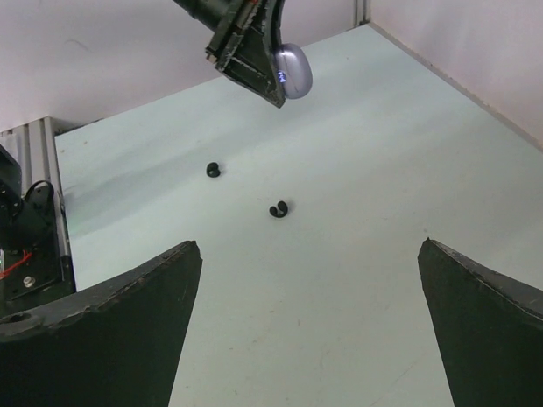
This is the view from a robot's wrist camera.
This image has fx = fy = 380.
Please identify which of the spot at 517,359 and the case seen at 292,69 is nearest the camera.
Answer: the spot at 517,359
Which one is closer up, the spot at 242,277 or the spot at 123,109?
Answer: the spot at 242,277
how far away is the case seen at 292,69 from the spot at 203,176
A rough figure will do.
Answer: approx. 0.26 m
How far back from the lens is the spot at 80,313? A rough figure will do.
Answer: approx. 0.08 m
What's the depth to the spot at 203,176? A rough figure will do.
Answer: approx. 0.63 m
